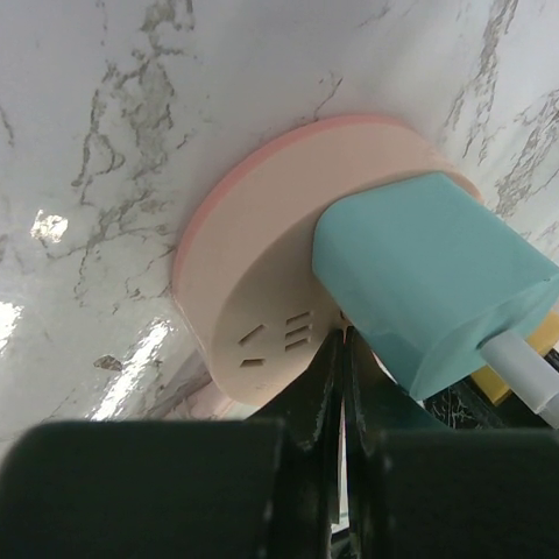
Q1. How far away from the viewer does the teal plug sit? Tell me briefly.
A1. The camera is 95 millimetres from the teal plug.

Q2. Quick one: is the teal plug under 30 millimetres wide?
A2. Nope

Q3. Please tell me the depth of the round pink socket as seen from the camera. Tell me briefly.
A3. About 114 millimetres from the camera.

